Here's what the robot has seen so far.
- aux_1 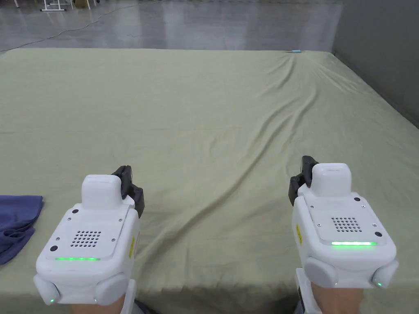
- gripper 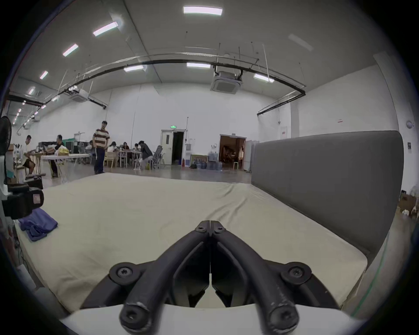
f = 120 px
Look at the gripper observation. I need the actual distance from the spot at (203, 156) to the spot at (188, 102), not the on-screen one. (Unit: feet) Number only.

11.1

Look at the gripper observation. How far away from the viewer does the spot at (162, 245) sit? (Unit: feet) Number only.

1.2

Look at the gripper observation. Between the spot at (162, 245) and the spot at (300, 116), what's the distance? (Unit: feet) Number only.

29.6

